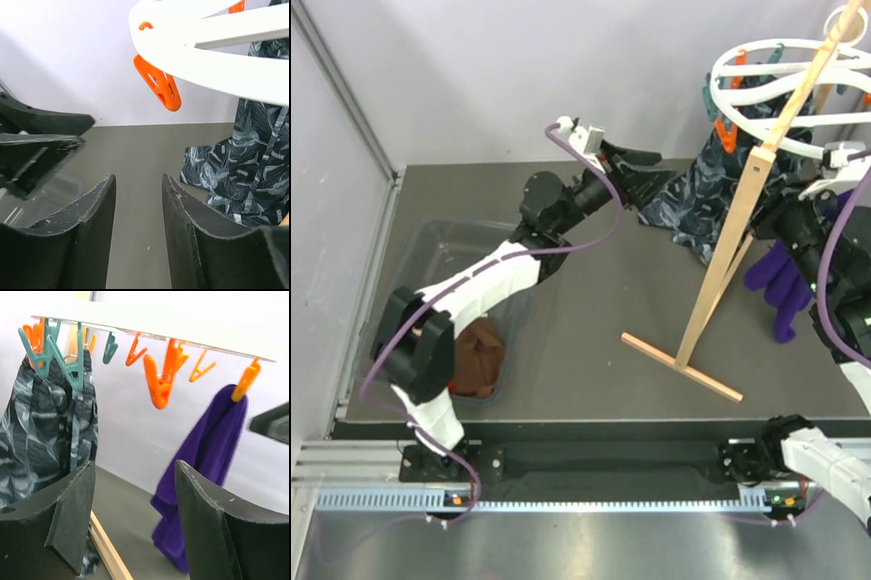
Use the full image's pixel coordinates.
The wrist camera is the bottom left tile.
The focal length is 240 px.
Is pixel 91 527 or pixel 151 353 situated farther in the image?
pixel 151 353

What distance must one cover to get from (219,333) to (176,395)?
0.461 m

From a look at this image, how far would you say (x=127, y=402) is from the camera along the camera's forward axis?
707 millimetres

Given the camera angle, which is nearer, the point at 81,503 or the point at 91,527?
the point at 81,503

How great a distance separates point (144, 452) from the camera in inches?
29.01

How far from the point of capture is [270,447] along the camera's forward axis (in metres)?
0.621

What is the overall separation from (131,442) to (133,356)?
299 millimetres

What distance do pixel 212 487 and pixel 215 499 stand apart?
14mm

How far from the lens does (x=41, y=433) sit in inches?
16.16

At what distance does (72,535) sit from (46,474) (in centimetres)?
38.5

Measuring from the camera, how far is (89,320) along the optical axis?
0.200m

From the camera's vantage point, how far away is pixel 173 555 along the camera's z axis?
399 millimetres

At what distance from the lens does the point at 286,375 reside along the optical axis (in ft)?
1.852

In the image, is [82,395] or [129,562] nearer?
[82,395]

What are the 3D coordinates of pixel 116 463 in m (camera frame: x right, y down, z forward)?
(-0.094, 0.095, 0.777)

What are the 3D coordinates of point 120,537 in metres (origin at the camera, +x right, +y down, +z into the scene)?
(-0.058, 0.243, 0.555)

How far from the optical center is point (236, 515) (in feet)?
0.220
